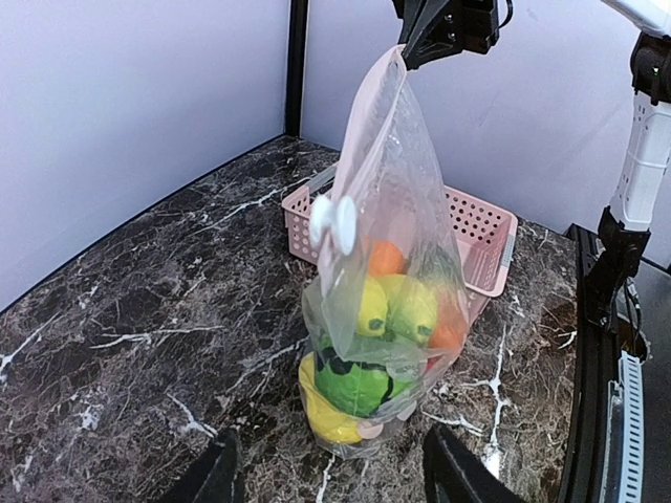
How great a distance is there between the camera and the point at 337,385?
0.228m

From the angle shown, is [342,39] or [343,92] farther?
[343,92]

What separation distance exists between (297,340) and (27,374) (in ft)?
1.117

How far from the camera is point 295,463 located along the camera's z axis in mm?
293

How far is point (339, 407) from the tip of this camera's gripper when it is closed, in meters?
0.160

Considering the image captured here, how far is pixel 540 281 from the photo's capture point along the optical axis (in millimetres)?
513

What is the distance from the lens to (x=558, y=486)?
0.266 m

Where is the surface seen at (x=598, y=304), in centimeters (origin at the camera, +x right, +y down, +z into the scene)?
(43.3, 8.2, 45.8)

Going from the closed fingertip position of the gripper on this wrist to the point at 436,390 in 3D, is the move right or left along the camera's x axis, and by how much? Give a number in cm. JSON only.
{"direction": "right", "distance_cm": 11.7}

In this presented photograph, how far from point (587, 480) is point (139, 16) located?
0.856 m

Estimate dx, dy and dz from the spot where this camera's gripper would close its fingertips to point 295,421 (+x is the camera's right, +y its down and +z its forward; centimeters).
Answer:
(-3.4, 11.1, 23.3)

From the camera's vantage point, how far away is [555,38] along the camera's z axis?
1.647ft

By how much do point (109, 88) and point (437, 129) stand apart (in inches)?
25.36

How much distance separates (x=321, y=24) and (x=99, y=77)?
0.525 meters

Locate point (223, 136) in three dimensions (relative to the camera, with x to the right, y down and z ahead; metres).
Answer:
(-0.218, -0.246, 0.713)

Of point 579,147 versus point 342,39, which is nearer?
point 579,147

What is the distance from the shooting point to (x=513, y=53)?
1.846 ft

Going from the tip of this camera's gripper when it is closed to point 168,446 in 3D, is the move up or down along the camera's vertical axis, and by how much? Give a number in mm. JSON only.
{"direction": "down", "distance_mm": 132}

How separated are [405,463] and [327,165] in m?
0.590

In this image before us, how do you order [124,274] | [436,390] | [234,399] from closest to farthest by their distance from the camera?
[234,399] → [436,390] → [124,274]

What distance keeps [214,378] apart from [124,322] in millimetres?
145

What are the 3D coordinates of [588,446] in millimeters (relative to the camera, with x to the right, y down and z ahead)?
(303, 224, 297)

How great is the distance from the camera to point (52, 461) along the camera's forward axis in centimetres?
24.4

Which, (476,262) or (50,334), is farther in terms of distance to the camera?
(476,262)

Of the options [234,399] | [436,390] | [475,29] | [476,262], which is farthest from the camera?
[476,262]

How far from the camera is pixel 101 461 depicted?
0.854 ft

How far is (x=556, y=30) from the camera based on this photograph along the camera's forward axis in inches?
19.38
